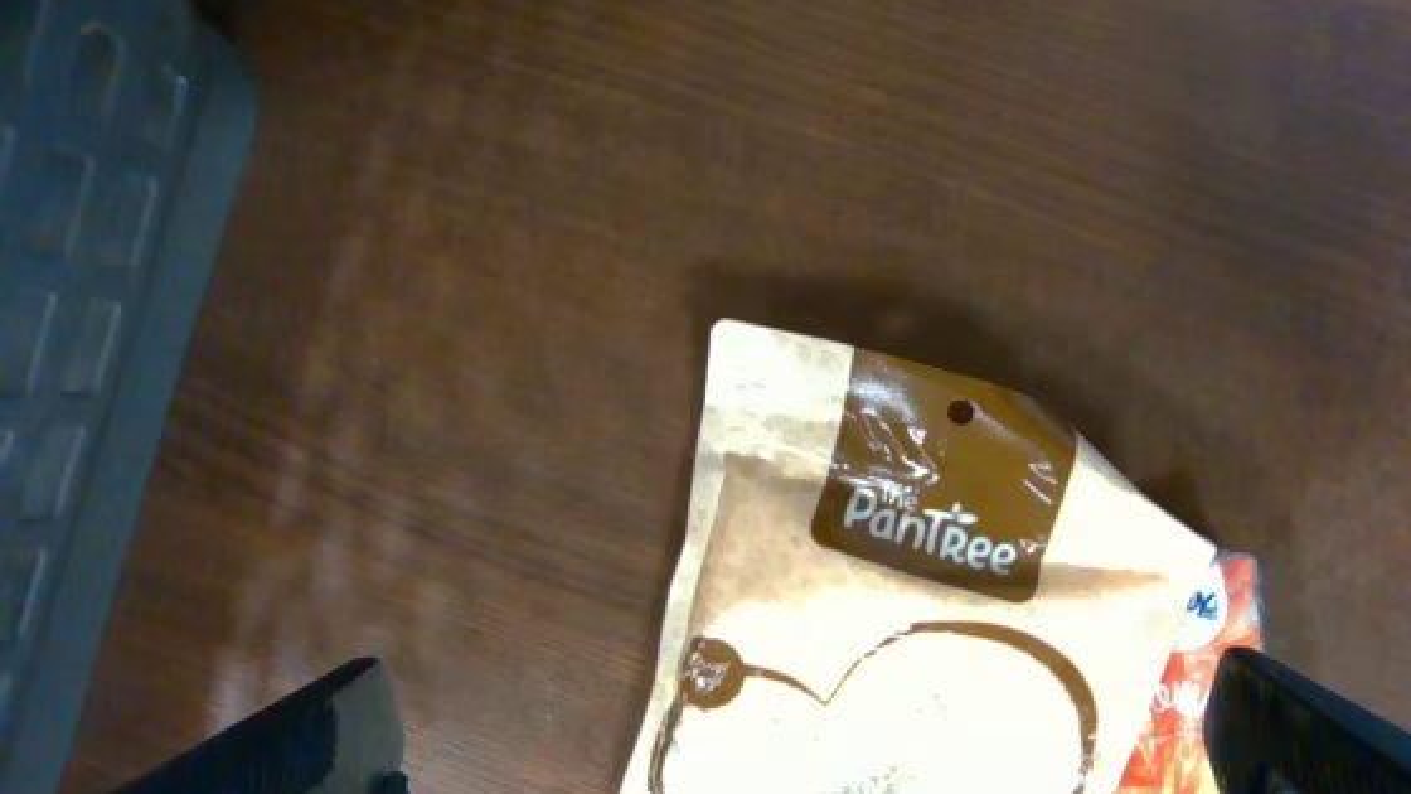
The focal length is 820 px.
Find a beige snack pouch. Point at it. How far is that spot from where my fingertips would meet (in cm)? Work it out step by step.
Where the fingertips would meet: pixel (800, 700), depth ≈ 9.5 cm
Beige snack pouch: pixel (933, 581), depth ≈ 24.6 cm
Ahead = object depth - fingertip depth = 24.6 - 9.5 = 15.1 cm
Right of the fingertips ≈ 3.8 cm
Down from the fingertips ≈ 1.7 cm
Straight-line distance = √(ahead² + right² + down²) = √(15.1² + 3.8² + 1.7²) = 15.7 cm
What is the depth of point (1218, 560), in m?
0.24
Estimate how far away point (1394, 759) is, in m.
0.07
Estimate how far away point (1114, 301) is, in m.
0.27
